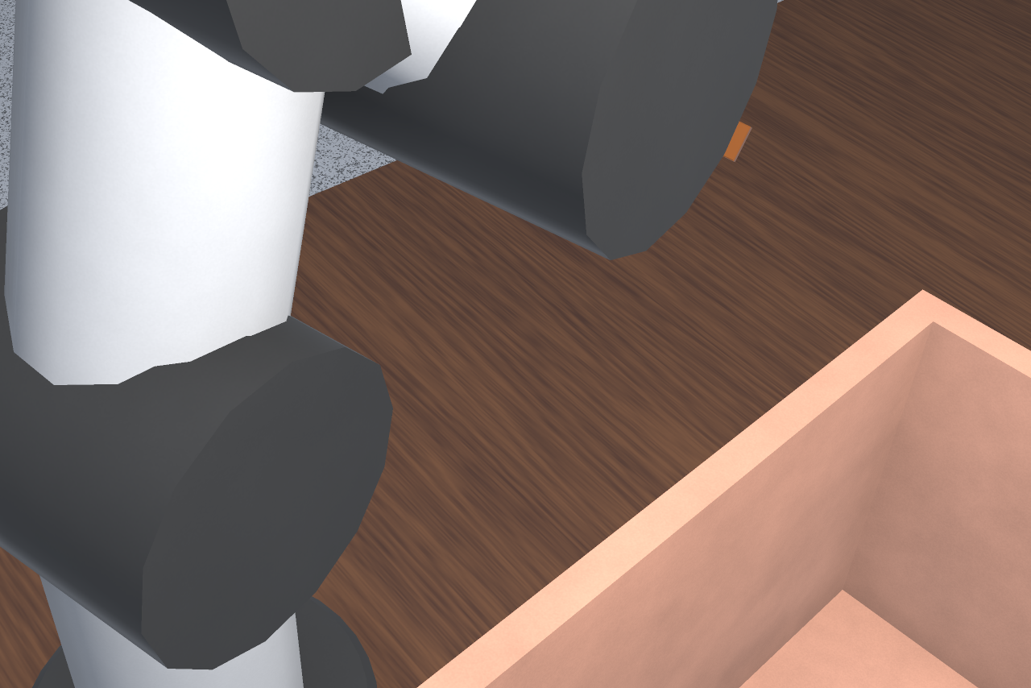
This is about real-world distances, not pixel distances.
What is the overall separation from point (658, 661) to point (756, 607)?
71 mm

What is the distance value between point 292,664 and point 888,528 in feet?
0.858

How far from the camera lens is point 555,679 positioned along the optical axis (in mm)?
425

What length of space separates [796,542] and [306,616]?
0.669ft

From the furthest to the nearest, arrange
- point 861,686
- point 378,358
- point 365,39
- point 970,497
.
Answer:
point 378,358
point 861,686
point 970,497
point 365,39

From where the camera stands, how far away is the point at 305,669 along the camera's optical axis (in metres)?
0.547

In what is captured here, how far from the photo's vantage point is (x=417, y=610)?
613 mm

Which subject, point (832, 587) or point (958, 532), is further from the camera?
point (832, 587)

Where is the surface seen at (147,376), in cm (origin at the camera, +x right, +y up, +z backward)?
(-9.9, -0.9, -36.6)

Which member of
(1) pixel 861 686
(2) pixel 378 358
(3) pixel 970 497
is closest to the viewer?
(3) pixel 970 497

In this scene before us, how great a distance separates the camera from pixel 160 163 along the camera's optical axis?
33.8cm

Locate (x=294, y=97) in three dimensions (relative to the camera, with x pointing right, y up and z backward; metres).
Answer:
(-0.057, 0.064, -0.350)

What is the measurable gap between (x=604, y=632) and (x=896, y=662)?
0.222m

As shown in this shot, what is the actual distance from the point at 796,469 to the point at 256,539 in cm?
20.0

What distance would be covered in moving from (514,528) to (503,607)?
0.046m

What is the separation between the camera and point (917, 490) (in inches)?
22.16

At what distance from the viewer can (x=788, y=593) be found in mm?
565

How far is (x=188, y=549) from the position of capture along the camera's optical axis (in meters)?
0.368

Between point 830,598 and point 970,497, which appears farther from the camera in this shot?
point 830,598

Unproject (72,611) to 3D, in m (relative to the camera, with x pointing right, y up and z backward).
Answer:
(-0.141, -0.085, -0.430)

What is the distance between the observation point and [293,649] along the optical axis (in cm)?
49.9

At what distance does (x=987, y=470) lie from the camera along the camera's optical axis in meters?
0.530

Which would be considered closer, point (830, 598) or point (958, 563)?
point (958, 563)
